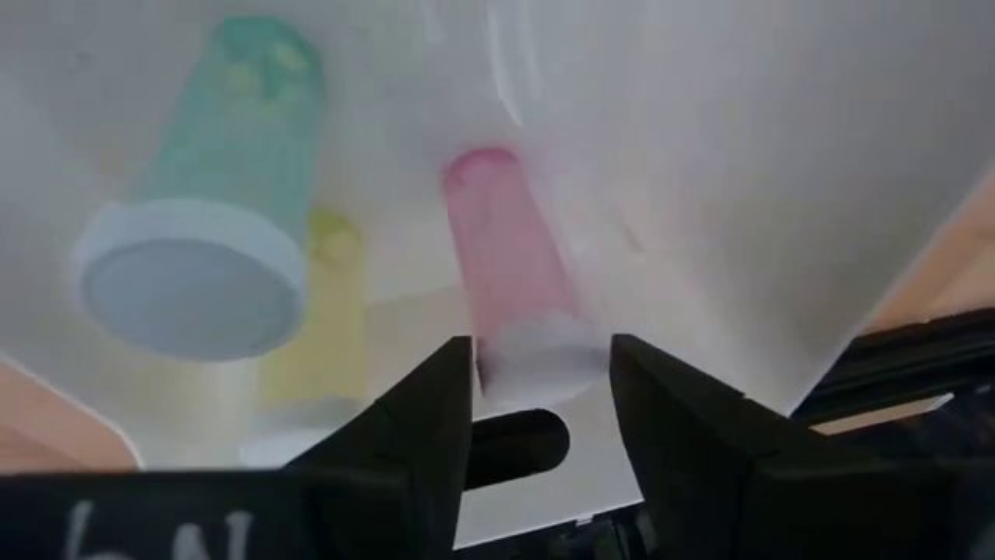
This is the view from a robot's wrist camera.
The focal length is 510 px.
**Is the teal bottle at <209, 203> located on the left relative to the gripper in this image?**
Yep

